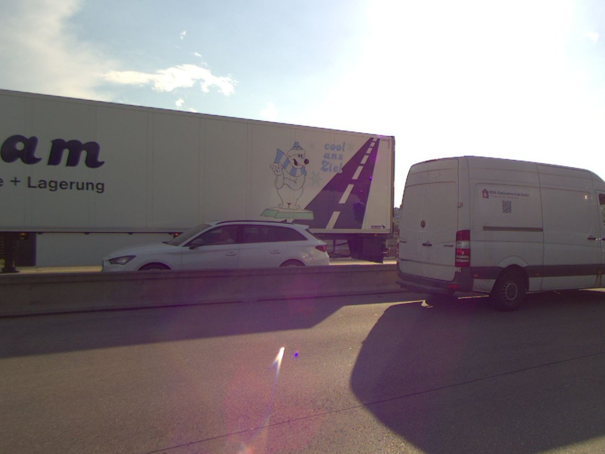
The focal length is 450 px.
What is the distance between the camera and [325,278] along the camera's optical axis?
8858 millimetres

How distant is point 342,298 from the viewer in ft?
27.9

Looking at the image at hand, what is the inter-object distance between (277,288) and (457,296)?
346 centimetres

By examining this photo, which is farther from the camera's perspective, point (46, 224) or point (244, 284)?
point (46, 224)

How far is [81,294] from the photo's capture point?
7.37 meters

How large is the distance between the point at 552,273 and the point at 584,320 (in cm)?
152

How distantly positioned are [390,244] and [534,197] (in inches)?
109

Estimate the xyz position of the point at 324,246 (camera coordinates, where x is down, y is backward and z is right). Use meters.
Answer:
(0.41, -9.91, 0.48)

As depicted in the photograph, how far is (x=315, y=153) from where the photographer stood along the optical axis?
1277 cm

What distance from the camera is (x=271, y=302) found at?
321 inches

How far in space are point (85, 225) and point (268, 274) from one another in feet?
16.2

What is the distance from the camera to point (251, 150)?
12102 millimetres

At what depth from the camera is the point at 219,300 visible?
799 cm

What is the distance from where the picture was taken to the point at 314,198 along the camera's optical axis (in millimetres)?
12829

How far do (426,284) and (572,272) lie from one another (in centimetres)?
336

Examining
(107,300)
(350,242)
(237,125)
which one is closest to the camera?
(107,300)

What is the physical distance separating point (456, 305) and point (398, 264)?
1307 mm

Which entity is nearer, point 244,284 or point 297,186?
point 244,284

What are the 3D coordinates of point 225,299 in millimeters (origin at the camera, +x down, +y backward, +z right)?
(1210, -8068, -1324)

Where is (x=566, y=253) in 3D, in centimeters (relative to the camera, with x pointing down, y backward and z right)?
(48, -805, 493)

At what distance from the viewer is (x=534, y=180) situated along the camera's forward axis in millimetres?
7859

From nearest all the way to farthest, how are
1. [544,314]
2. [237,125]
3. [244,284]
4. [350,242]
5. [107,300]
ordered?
[544,314] → [107,300] → [244,284] → [350,242] → [237,125]

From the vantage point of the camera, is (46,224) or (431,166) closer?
(431,166)
